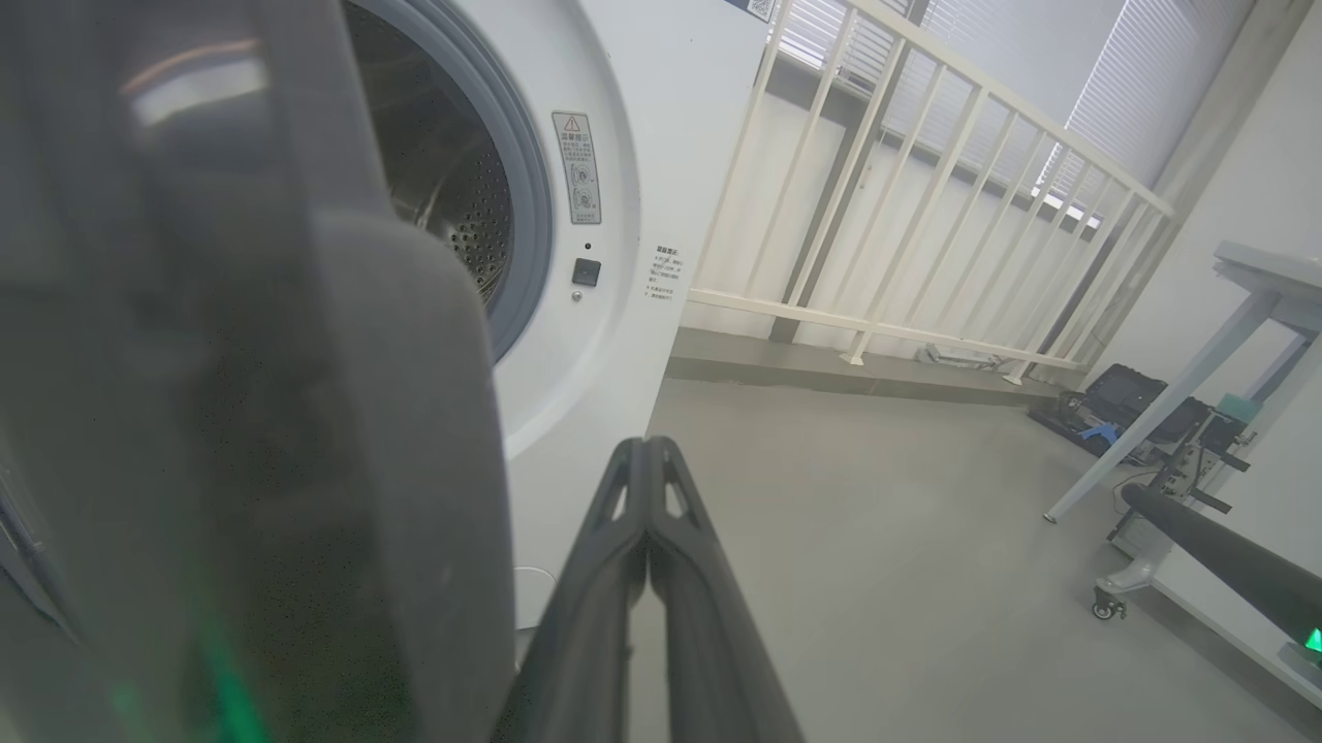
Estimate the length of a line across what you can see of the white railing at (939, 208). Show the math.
True span ~ 75.4 cm
Endpoints: (891, 336), (990, 77)
Span in pixels = sqrt((990 - 891)**2 + (336 - 77)**2) = 277 px
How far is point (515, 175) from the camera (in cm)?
36.3
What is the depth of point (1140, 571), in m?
0.904
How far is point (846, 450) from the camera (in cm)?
124.9
